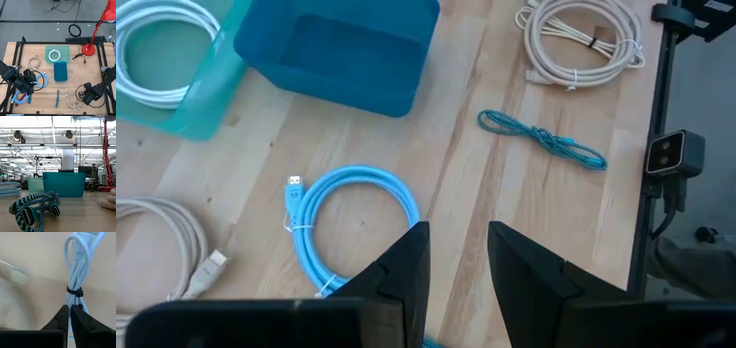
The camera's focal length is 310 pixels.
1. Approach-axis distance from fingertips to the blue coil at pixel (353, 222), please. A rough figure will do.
202 millimetres.
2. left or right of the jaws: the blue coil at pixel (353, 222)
Looks like left.
